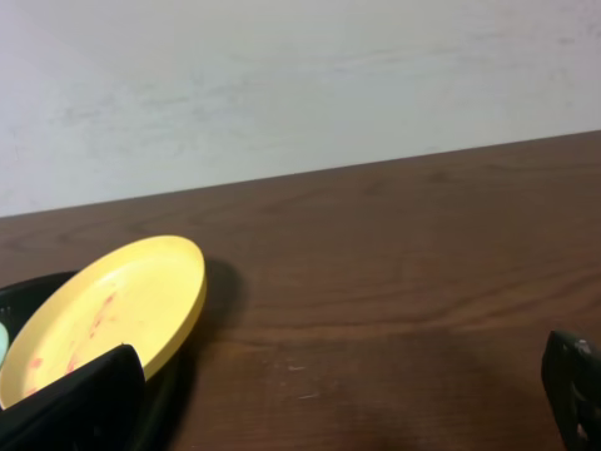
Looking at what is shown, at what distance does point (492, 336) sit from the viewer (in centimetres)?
29.3

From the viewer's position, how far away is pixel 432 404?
0.259 m

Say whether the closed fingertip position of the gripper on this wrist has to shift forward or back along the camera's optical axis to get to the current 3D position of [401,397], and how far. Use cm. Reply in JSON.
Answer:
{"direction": "forward", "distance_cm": 17.4}

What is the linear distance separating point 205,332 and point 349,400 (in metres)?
0.151

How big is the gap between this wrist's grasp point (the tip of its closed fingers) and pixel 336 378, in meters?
0.215

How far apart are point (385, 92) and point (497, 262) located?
30.2cm

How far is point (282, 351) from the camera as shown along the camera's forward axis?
32.9 centimetres

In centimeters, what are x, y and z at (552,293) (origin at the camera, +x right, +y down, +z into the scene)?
(20.5, 5.5, 31.4)

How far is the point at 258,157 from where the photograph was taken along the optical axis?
624 mm

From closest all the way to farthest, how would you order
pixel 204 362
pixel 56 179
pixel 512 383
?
pixel 512 383, pixel 204 362, pixel 56 179

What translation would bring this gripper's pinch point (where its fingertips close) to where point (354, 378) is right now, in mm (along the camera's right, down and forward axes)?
(33, 76, 196)

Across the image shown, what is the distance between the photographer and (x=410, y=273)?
375 millimetres

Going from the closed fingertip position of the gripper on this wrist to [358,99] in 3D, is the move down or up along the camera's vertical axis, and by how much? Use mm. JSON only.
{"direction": "up", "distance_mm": 212}

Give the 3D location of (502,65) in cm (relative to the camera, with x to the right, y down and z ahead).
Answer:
(27.2, -21.5, 52.4)

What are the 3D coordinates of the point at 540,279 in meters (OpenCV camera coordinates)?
(0.204, 0.046, 0.330)

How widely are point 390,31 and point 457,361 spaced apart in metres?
0.424

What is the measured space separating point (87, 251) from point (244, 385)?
1.157 ft

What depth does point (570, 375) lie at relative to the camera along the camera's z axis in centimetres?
8.0

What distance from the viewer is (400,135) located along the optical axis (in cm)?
58.6

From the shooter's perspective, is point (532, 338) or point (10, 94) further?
point (10, 94)

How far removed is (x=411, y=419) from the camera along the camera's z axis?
0.835ft

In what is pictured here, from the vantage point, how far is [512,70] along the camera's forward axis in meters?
0.526

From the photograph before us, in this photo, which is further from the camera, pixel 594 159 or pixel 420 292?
pixel 594 159

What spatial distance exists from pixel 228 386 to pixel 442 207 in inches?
11.93

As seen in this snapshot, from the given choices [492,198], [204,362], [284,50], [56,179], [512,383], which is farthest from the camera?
[56,179]

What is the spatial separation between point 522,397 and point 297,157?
17.78 inches
